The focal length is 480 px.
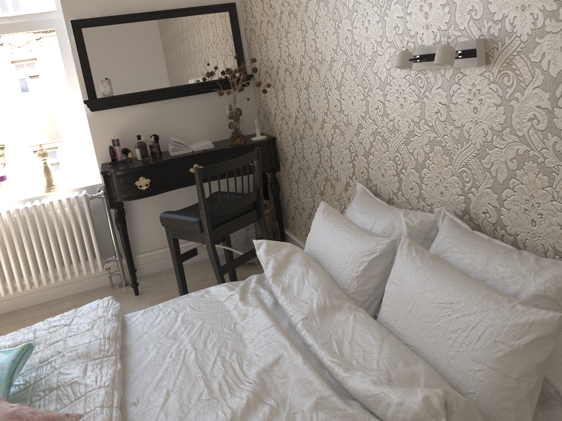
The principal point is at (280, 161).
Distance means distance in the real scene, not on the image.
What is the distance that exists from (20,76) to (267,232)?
1945mm

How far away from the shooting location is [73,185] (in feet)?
10.7

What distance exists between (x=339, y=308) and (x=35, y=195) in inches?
95.3

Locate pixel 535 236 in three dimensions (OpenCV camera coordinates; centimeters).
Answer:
(66, 19, 126)

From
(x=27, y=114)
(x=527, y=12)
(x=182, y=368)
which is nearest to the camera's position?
(x=527, y=12)

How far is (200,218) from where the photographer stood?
2.43m

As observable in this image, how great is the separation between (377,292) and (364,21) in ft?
3.27

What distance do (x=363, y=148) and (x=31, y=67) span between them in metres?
2.35

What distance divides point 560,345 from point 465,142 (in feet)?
1.99

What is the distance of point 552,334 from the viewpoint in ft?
3.13

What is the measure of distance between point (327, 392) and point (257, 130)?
2208 mm

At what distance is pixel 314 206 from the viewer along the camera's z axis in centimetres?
276

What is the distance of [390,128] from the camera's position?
1.82 meters

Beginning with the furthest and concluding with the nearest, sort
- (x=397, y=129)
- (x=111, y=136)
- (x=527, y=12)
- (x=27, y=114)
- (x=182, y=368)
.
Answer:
1. (x=111, y=136)
2. (x=27, y=114)
3. (x=397, y=129)
4. (x=182, y=368)
5. (x=527, y=12)

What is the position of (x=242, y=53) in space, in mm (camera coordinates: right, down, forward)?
(-265, -749, 3358)

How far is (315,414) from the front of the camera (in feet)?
3.62

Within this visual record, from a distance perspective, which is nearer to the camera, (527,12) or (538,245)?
(527,12)

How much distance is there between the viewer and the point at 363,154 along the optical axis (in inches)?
81.5

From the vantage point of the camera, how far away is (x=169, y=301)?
181 cm

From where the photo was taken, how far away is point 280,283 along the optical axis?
5.49ft

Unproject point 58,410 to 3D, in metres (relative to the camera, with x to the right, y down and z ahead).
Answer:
(-0.56, 0.63, 1.23)

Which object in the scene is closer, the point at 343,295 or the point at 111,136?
the point at 343,295

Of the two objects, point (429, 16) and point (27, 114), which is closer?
point (429, 16)
